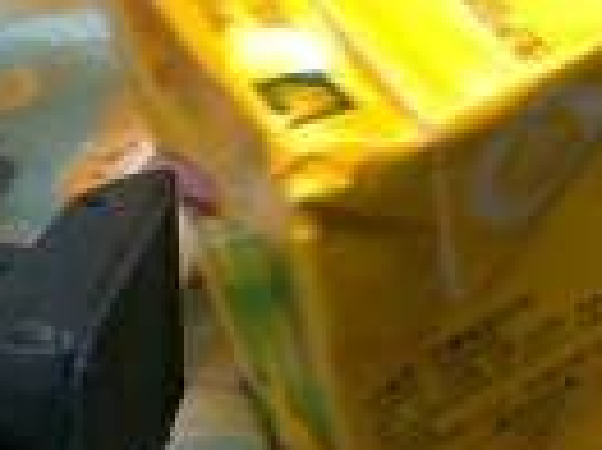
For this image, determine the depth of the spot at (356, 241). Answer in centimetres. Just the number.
8.5
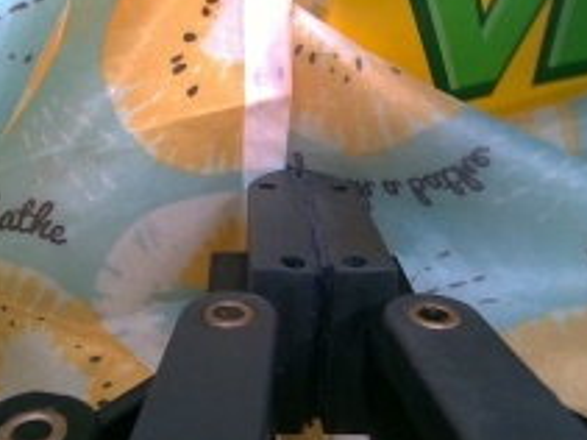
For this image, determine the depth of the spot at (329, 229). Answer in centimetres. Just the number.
8.3
